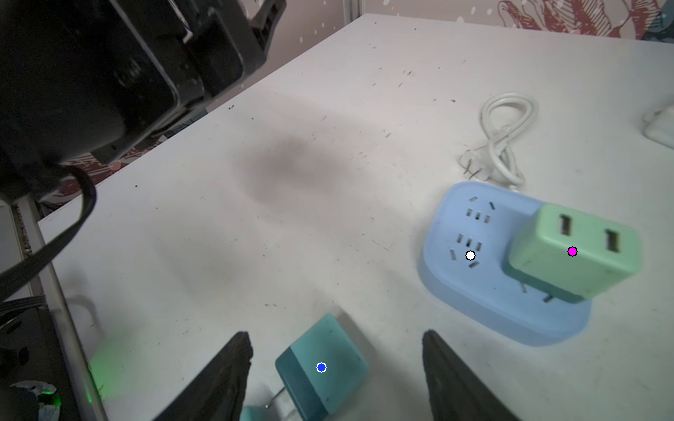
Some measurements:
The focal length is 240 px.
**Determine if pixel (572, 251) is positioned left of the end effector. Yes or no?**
No.

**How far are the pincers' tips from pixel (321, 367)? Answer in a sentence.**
The fingertips are 6.0cm from pixel (321, 367).

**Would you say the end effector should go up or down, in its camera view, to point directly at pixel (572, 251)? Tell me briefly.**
Looks like up.

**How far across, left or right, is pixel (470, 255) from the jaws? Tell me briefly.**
Probably 9.5cm to the right.

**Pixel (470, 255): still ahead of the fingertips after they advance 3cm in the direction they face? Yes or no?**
Yes.

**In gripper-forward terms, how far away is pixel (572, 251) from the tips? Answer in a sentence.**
I'd say 3.0cm.

